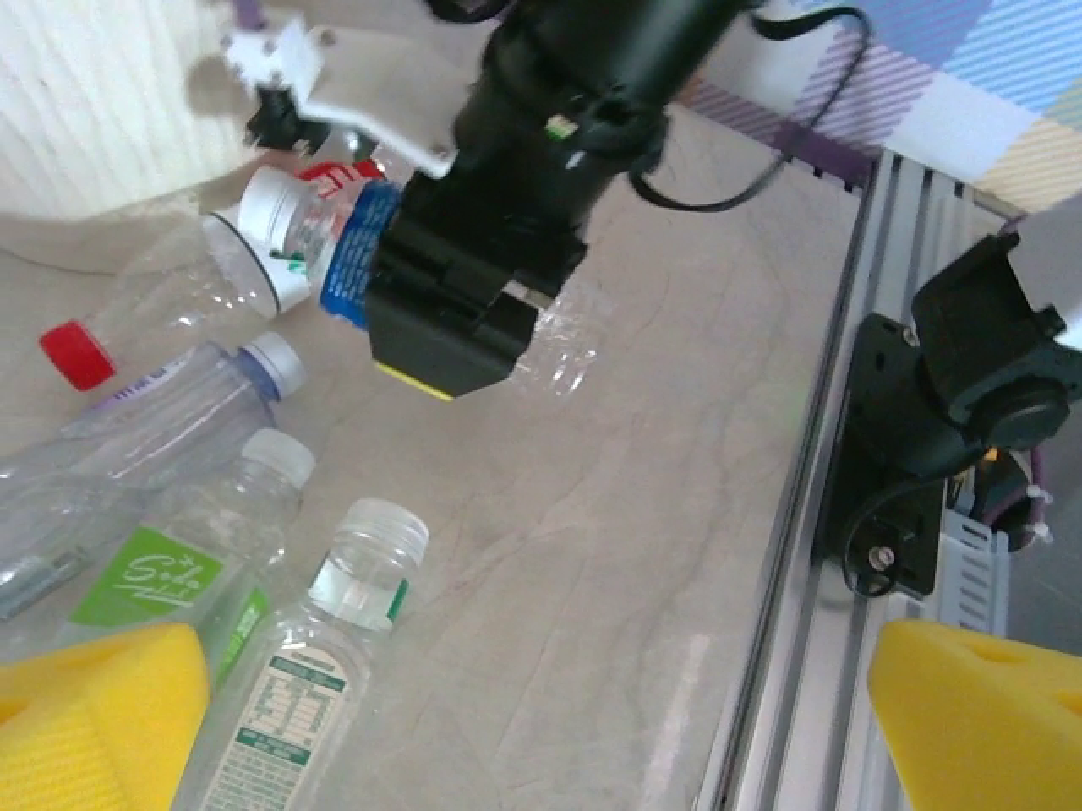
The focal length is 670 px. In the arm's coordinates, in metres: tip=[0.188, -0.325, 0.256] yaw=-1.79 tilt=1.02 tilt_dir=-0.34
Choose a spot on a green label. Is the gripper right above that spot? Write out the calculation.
Green label: at (156, 578)
Where the gripper would land: (428, 767)
Gap right in the image ≈ -0.113 m
Gap up in the image ≈ 0.061 m
Image right, in the arm's axes = (cos(yaw), sin(yaw)) = (cos(-1.79), sin(-1.79)) = (-0.217, -0.976)
Image up, in the arm's axes = (-sin(yaw), cos(yaw)) = (0.976, -0.217)
Move = gap right × image right + gap up × image up = -0.113 × (-0.217, -0.976) + 0.061 × (0.976, -0.217) = (0.084, 0.097) m
Target = tip + move = (0.188, -0.325) + (0.084, 0.097) = (0.272, -0.228) m
Length of the move = √(0.084² + 0.097²) = 0.128 m
Lined up (within 0.02 m)? 0.128 ≥ 0.02, so no
